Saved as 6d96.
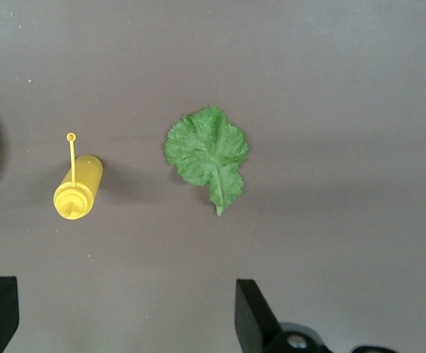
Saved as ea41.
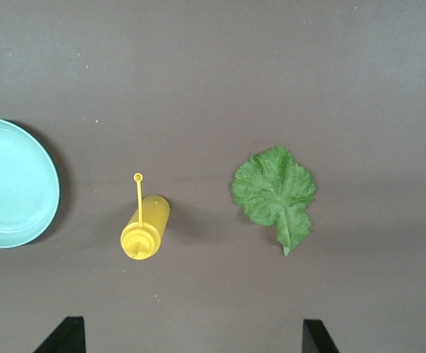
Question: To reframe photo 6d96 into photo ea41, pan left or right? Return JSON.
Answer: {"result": "left"}

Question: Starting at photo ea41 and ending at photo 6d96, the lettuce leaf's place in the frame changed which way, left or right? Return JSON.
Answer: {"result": "left"}

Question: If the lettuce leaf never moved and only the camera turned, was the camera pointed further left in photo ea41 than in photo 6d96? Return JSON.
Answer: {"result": "yes"}

